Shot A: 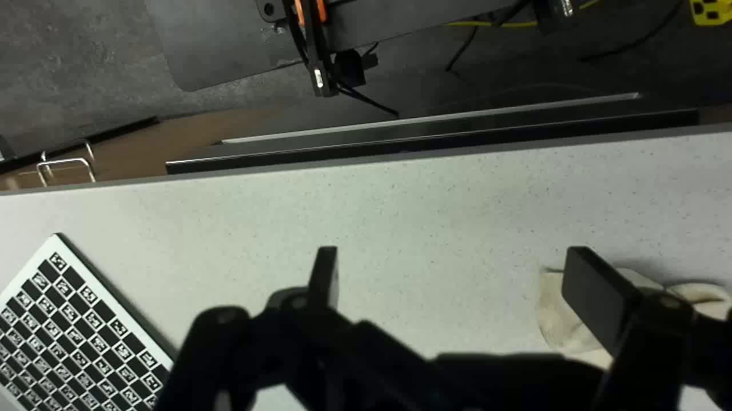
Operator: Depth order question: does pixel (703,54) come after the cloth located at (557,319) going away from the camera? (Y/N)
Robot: Y
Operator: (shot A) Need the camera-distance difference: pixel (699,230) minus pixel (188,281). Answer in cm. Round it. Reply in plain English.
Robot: -18 cm.
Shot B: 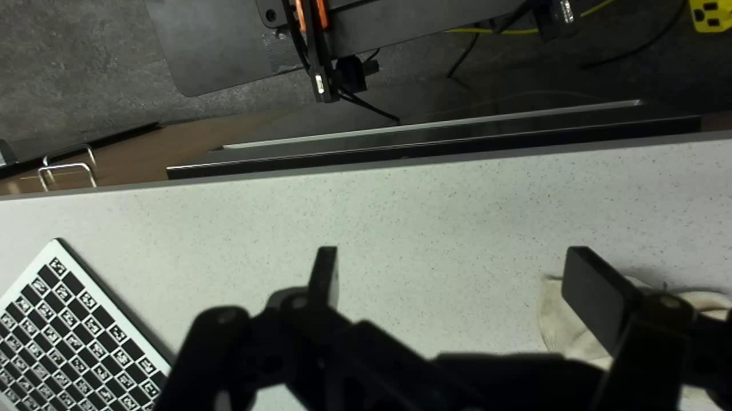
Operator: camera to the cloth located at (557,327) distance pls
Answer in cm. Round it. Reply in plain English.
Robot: Roughly 41 cm from the viewpoint.
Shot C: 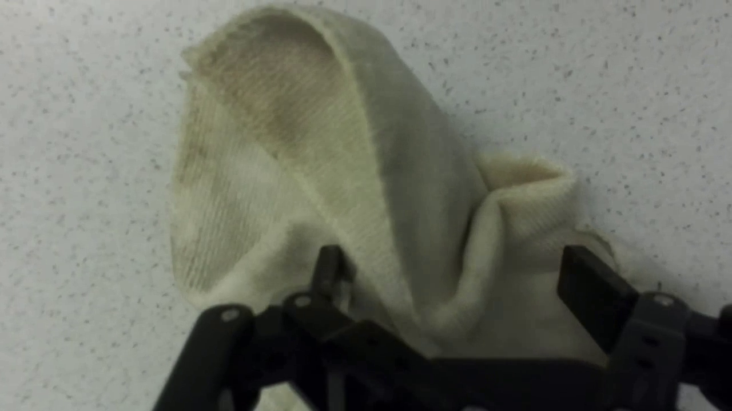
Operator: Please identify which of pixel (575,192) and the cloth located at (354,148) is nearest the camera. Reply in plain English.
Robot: the cloth located at (354,148)
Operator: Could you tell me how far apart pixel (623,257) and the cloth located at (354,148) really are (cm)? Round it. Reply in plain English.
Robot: About 12 cm, straight-line.
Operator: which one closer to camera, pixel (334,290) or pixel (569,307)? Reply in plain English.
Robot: Pixel (334,290), it seems.
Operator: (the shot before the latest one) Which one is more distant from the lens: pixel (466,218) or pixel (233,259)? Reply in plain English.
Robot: The farther one is pixel (233,259).
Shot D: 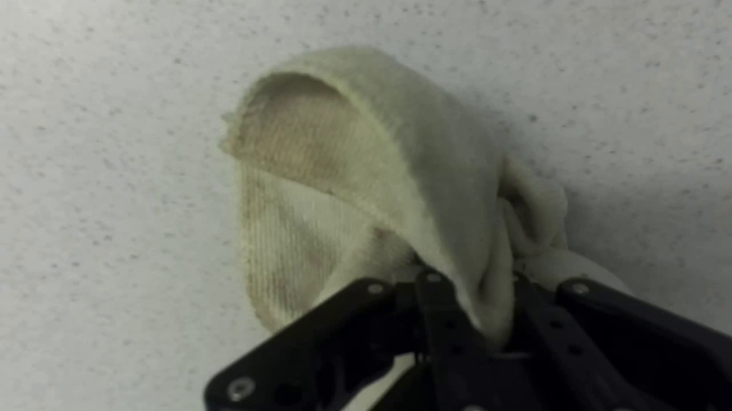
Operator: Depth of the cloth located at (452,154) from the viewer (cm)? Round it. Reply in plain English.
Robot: Around 13 cm.
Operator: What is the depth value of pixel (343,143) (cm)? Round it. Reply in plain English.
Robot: Depth: 15 cm.
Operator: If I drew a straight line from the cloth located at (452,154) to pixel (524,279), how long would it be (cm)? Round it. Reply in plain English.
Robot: Somewhere around 4 cm.
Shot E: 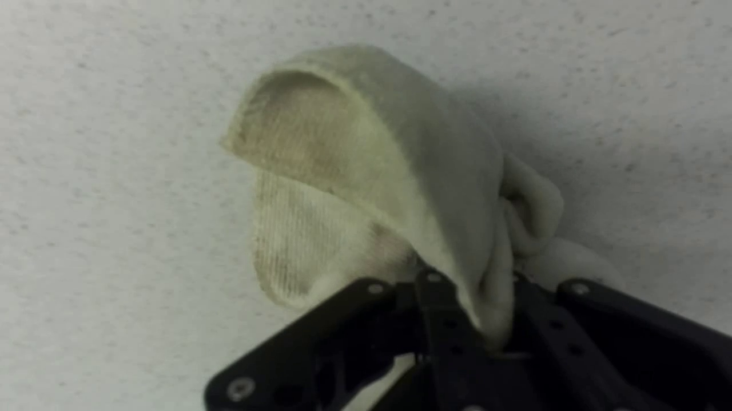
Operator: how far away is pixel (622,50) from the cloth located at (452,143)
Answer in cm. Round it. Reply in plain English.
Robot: 10 cm or so.
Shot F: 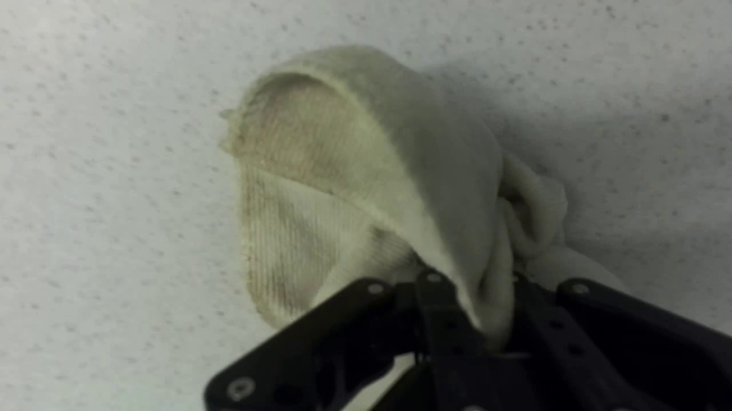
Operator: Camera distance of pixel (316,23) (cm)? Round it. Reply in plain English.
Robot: Around 15 cm.
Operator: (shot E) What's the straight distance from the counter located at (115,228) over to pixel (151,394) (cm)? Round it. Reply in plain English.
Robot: I get 10 cm.
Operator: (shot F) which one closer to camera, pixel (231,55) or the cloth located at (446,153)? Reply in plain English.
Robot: The cloth located at (446,153) sits closer.
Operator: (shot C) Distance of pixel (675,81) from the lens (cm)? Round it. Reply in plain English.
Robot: That's 17 cm.
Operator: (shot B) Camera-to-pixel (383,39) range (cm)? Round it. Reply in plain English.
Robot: It's 40 cm away.
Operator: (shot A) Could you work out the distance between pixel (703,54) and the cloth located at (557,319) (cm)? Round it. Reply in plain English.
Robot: 100 cm
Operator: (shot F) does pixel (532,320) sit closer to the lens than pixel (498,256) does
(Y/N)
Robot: Y
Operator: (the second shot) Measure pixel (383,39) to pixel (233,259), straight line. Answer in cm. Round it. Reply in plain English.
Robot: Roughly 30 cm in a straight line.
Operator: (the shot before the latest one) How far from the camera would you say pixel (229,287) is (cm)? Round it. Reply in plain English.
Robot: It's about 21 cm away.
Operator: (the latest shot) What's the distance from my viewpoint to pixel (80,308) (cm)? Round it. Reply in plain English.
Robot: 20 cm from the camera.
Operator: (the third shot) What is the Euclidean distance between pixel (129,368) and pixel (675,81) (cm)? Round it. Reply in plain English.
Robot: About 26 cm.
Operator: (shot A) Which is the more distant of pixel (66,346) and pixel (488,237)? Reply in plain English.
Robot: Pixel (66,346) is farther.
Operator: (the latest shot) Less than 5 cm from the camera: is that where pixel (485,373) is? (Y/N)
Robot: N
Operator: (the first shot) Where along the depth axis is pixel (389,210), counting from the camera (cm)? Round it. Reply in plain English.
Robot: I'd say 43 cm.
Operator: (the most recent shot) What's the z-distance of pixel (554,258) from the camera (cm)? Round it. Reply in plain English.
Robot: It's about 15 cm away.
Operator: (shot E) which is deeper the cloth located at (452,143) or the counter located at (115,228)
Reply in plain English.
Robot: The counter is farther.
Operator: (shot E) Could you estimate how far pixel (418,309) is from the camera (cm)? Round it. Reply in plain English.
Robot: Around 11 cm.
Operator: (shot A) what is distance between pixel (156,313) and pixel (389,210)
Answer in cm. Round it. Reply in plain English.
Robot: About 38 cm apart.
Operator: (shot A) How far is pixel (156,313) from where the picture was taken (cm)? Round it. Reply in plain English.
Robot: About 58 cm.
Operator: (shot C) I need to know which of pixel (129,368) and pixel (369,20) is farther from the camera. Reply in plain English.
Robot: I think pixel (129,368).
